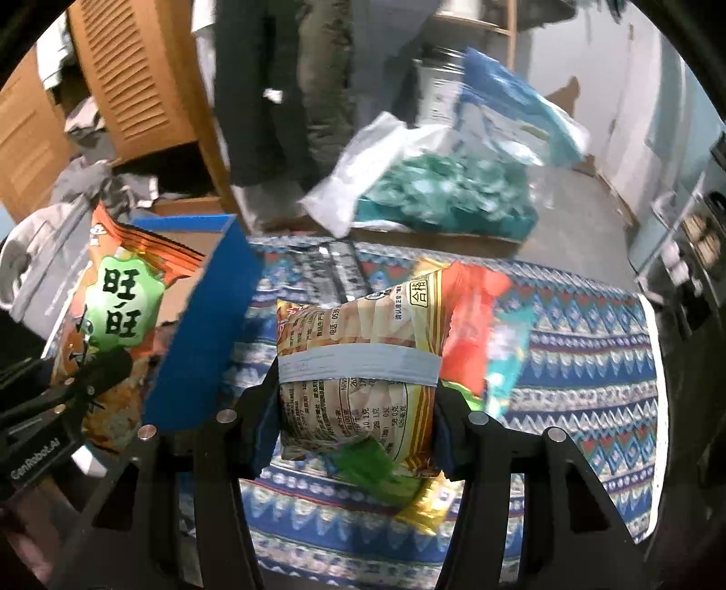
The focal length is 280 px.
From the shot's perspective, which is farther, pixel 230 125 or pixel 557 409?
pixel 230 125

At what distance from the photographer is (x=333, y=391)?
0.080 metres

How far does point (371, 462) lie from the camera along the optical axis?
0.211m

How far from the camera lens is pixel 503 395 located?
208mm

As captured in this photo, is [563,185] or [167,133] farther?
[563,185]

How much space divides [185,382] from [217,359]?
0.198 ft

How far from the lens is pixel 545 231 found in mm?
917

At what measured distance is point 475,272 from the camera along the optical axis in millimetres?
287

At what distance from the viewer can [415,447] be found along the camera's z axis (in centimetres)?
8.0

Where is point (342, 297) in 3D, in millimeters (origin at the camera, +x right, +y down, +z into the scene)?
(-10, 4, 320)

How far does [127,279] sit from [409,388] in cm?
15.6

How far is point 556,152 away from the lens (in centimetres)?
29.3

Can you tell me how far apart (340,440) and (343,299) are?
24.1 cm

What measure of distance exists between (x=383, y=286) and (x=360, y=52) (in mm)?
398

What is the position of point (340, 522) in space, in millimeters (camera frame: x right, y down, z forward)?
(-11, 220, 203)

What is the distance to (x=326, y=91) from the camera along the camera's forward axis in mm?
382

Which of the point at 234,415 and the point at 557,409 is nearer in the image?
the point at 234,415

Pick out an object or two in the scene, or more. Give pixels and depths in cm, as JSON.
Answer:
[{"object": "beige cracker pack", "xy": [363, 359], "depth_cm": 8.1}, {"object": "patterned blue tablecloth", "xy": [581, 345], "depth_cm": 28.4}, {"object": "red pack", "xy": [472, 327], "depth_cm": 25.3}, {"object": "green wrapper", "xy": [367, 468], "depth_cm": 21.4}]
